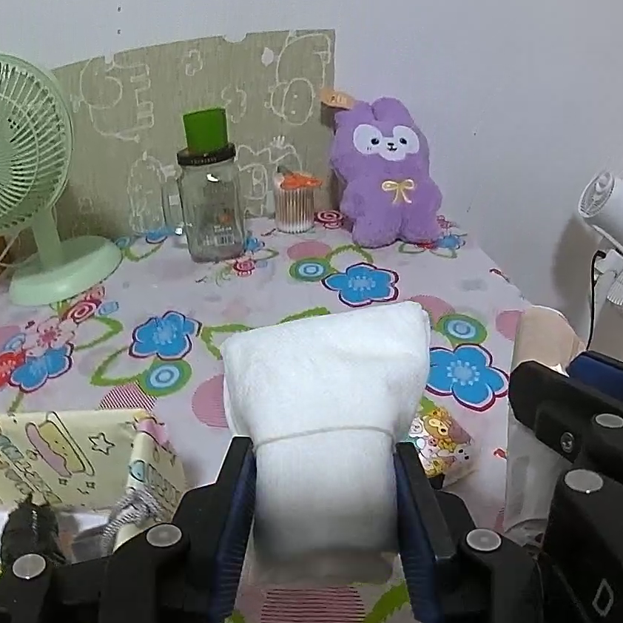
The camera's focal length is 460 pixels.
What depth would a depth sensor at the camera report for the cotton-swab pot at (295, 201), in cm? Leave out the unit. -> 60.4
Pick the nearer of the open yellow fabric box at (18, 446) and the white folded towel at (325, 364). -> white folded towel
From this photo, how wide is the purple plush toy at (385, 172), in cm? Leave out the unit. -> 13.5
I want to know how far the flowered tablecloth at (166, 335) is from the camera. (Unit: cm) Leave out the unit. -> 44.4
